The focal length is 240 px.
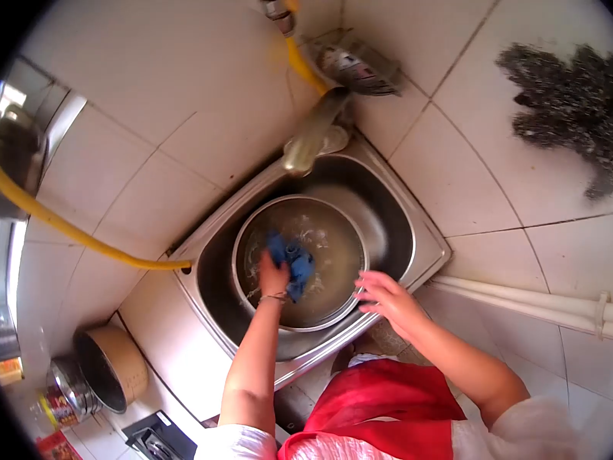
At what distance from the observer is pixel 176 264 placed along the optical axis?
0.47m

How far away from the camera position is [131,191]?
391 millimetres

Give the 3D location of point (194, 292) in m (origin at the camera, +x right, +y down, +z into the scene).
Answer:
(-0.250, 0.136, 0.465)

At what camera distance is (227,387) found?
291mm

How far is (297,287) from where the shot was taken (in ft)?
1.66

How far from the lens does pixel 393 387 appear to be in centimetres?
44.9

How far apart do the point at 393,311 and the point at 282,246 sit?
0.29 meters

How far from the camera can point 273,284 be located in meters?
0.47

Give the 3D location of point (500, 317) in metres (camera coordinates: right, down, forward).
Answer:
(0.526, 0.242, 0.448)

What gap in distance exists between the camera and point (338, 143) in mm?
379

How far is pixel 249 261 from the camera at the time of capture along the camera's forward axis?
1.765 ft

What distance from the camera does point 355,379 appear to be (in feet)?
1.76

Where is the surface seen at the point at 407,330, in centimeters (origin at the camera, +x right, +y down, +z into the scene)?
(15.8, 16.1, 32.5)
